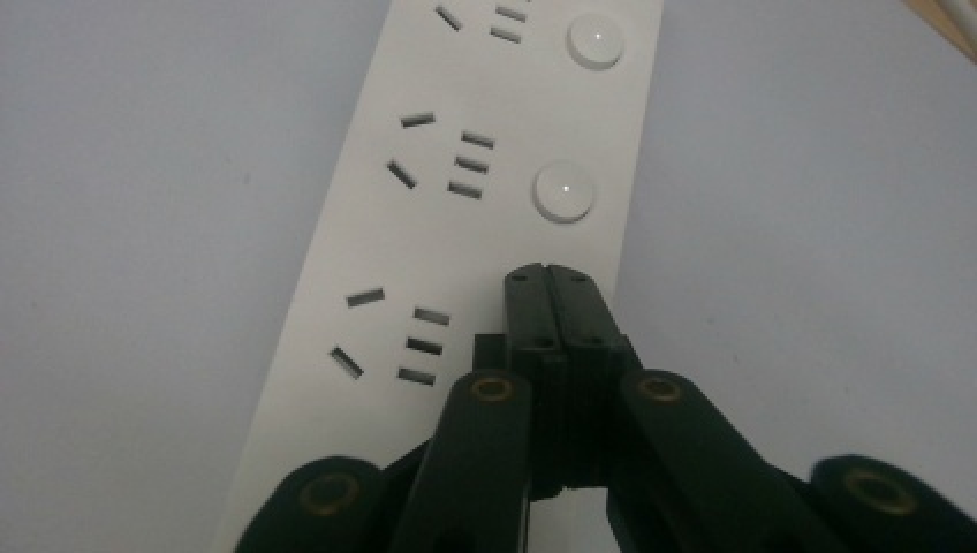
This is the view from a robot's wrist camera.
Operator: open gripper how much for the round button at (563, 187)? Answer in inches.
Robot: Looks like 0.6 inches.
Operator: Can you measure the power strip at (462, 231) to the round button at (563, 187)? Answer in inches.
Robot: Best guess: 1.1 inches.
